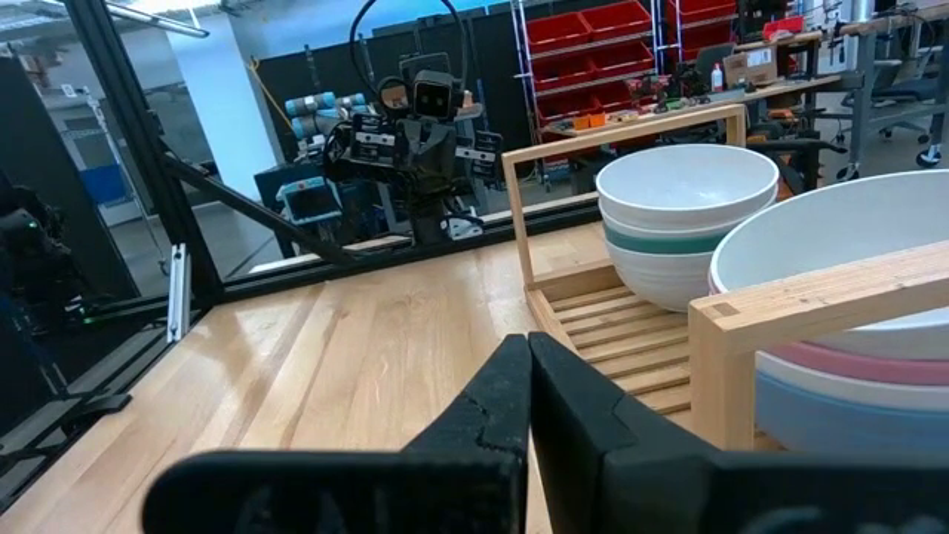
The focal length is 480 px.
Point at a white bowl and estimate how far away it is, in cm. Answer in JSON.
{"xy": [673, 187], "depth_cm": 46.2}
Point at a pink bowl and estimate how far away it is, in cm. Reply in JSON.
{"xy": [845, 364], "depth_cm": 20.9}
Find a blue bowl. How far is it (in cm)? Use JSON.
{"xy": [819, 423], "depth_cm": 22.9}
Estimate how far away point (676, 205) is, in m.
0.460
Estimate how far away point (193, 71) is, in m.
3.995
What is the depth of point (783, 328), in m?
0.122
